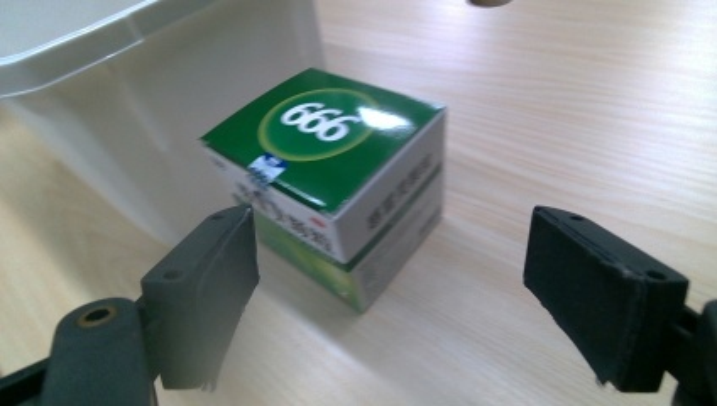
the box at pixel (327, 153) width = 4.3 inches.
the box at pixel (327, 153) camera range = 5.8 inches.
